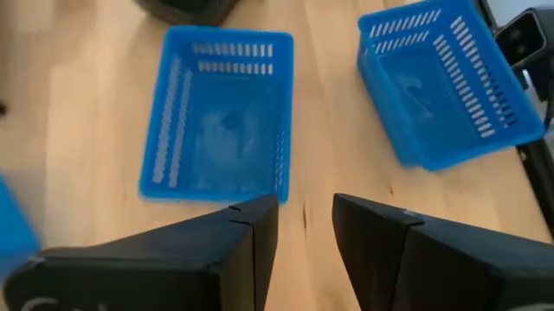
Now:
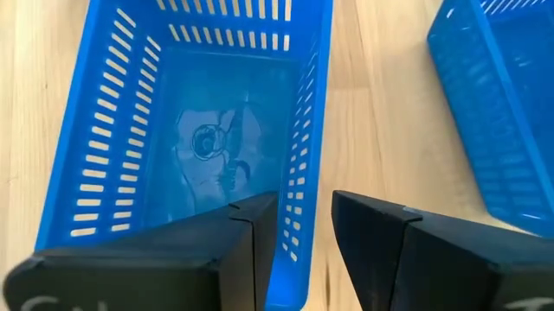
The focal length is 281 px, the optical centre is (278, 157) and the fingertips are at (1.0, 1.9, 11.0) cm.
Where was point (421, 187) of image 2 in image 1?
[361, 157]
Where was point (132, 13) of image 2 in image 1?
[181, 56]
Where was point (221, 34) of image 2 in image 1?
[230, 65]
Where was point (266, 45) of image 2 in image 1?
[257, 71]
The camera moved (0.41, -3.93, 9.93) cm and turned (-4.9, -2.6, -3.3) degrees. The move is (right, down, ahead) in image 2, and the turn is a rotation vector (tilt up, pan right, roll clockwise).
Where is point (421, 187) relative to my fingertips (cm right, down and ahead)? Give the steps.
Same point in image 1: (361, 157)
Lens distortion: small
Without the rotation = (361, 157) rotated by (4.9, 2.6, 3.3) degrees = (376, 138)
Parallax in y = 138 - 187 = -49 px
Pixels from centre = 138 - 157 = -19 px
Depth = (focal length * move down - pixels from centre * move ahead) / parallax = (281 * (-3.93) - (-19) * 9.93) / (-49) = (-1104.33 - (-188.67)) / (-49) = -915.66 / (-49) = 18.7 cm
Right of the camera = (x - centre x) * depth / focal length = (421 - 278) * 18.7 / 281 = 9.5 cm
Down from the camera = (y - centre y) * depth / focal length = (187 - 157) * 18.7 / 281 = 2.0 cm
From the fingertips = (right, down, depth) - fingertips = (9.5, 2.0, 18.7) - (1.0, 1.9, 11.0) = (8.5, 0.1, 7.7) cm
Would the fingertips close on that exact spot? no
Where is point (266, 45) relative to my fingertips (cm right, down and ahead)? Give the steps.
Same point in image 1: (257, 71)
Lens distortion: small
Without the rotation = (257, 71) rotated by (4.9, 2.6, 3.3) degrees = (275, 43)
Parallax in x = 275 - 266 = 9 px, too small to triangulate
Depth ~ 17.9 cm
Right of the camera = (x - centre x) * depth / focal length = (266 - 278) * 17.9 / 281 = -0.8 cm
Down from the camera = (y - centre y) * depth / focal length = (45 - 157) * 17.9 / 281 = -7.1 cm
From the fingertips = (right, down, depth) - fingertips = (-0.8, -7.1, 17.9) - (1.0, 1.9, 11.0) = (-1.8, -9.0, 6.9) cm
Would the fingertips close on that exact spot? no
